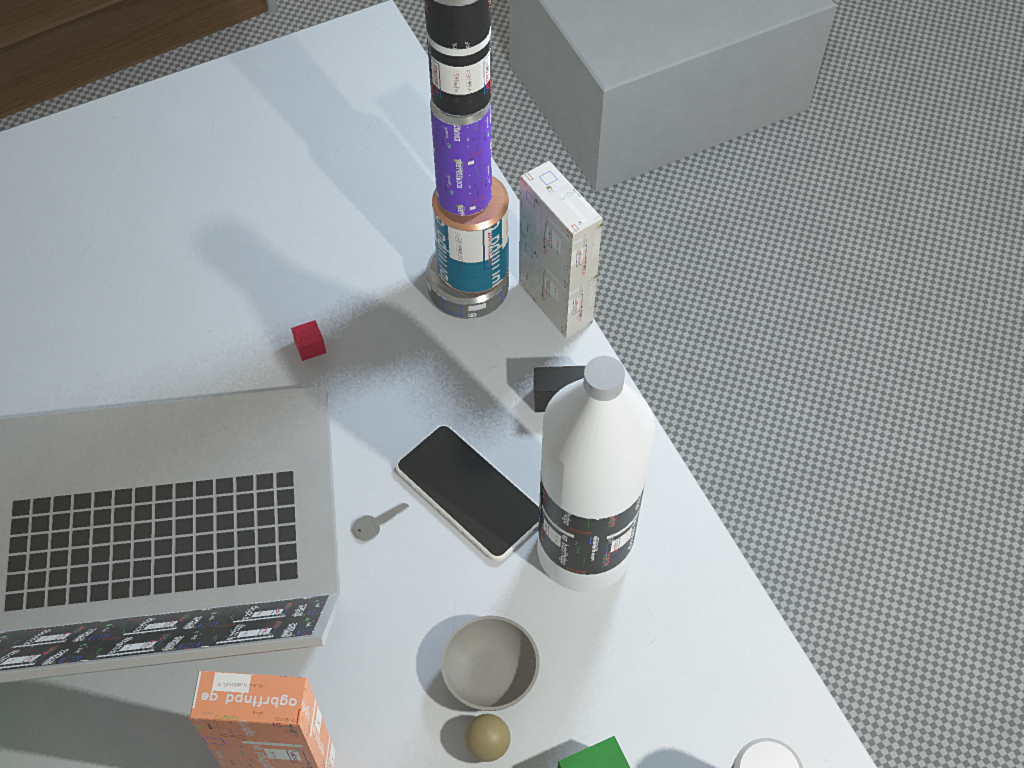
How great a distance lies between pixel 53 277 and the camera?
55.79 inches

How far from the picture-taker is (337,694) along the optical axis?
118.3 centimetres

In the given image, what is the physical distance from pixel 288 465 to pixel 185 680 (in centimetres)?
22.2

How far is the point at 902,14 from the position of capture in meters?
2.602

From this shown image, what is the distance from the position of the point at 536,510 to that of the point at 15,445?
0.507 m

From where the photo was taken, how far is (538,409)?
1.327m

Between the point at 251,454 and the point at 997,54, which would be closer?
the point at 251,454

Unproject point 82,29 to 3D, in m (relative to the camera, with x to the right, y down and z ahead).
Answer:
(-0.819, -0.676, 2.565)

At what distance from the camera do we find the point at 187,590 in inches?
48.03

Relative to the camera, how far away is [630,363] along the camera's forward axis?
2.186 metres

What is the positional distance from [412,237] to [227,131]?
0.861 ft

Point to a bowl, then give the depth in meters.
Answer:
[490,663], 1.194 meters

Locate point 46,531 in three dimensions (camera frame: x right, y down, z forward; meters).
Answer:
(-0.433, 0.137, 1.251)

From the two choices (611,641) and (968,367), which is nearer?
(611,641)

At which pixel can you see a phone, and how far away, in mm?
(470, 492), 1277 mm

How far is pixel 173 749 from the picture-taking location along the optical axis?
115.8 cm

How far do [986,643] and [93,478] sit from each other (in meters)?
1.299

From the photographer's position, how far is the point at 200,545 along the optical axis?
124.3cm

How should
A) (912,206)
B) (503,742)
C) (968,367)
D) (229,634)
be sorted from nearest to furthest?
(229,634), (503,742), (968,367), (912,206)
